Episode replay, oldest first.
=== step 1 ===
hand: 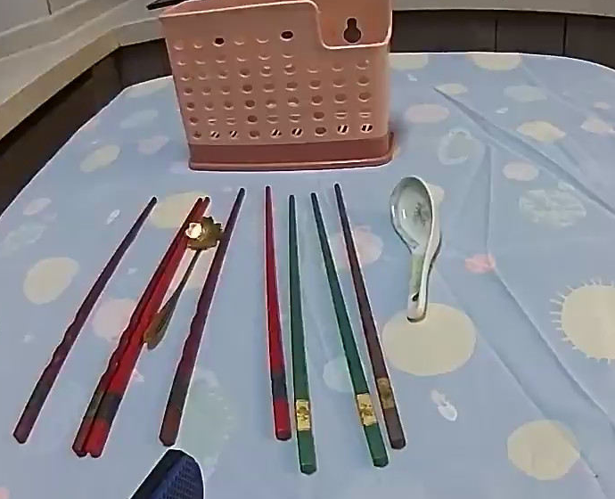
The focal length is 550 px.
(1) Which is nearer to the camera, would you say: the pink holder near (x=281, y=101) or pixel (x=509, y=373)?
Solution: pixel (x=509, y=373)
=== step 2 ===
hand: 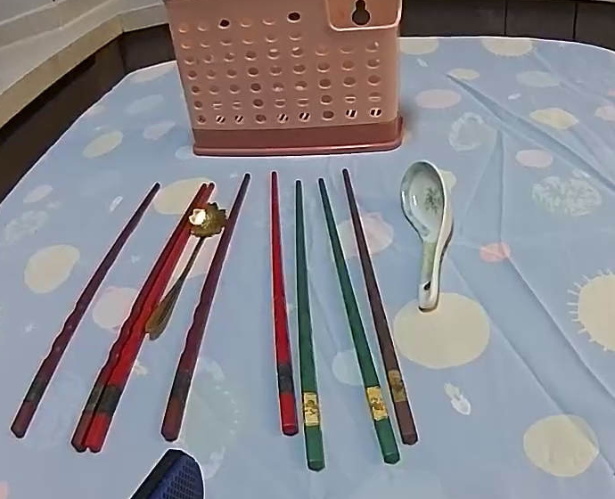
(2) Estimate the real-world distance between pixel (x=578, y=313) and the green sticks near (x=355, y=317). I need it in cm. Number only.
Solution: 12.4
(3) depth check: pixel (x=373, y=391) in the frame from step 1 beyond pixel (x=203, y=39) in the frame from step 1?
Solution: no
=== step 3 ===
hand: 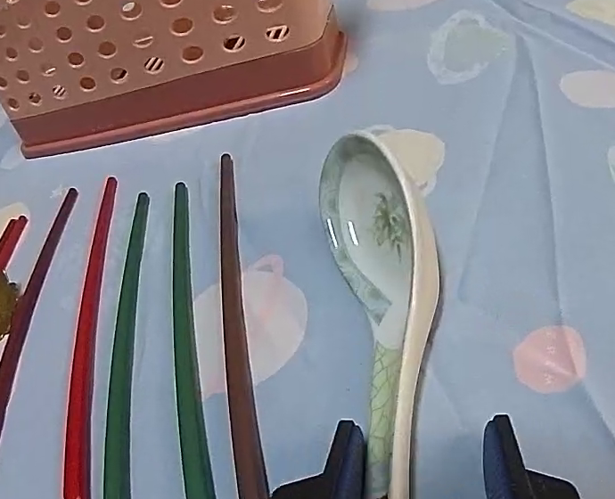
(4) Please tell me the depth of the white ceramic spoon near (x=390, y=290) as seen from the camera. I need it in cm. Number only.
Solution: 15.2
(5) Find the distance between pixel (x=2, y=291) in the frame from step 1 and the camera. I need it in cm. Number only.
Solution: 39.9
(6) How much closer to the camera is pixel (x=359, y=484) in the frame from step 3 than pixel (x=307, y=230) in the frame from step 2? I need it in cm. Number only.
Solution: 26.4
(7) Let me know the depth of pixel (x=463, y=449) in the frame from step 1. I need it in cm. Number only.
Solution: 23.5
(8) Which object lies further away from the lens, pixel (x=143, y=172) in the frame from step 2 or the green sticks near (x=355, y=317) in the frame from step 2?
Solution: pixel (x=143, y=172) in the frame from step 2
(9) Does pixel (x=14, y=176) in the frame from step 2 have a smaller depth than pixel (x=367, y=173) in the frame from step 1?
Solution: no
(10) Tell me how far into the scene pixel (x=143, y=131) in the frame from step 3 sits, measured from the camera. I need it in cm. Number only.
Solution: 25.0
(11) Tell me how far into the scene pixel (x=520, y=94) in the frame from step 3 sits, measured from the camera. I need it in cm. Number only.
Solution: 20.1
